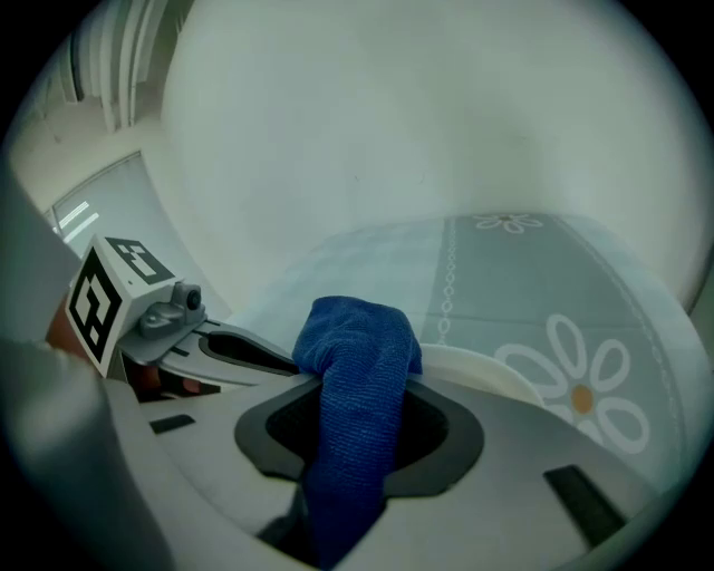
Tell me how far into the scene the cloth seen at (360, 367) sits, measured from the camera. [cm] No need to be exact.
The depth is 8 centimeters.
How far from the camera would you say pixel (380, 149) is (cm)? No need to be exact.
The depth is 38 centimeters.
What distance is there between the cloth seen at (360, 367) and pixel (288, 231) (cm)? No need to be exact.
75 centimeters or so.
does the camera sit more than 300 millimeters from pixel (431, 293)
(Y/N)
N
